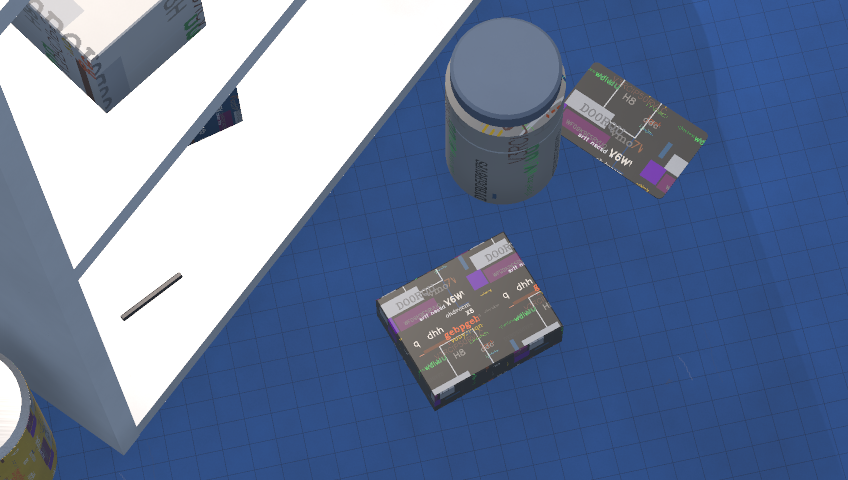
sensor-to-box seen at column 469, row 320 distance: 1.47 metres
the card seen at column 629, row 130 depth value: 1.54 metres
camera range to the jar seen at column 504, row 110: 1.41 metres
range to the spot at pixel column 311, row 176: 1.52 metres
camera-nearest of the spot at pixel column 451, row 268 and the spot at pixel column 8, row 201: the spot at pixel column 8, row 201
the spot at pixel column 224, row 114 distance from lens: 1.51 metres
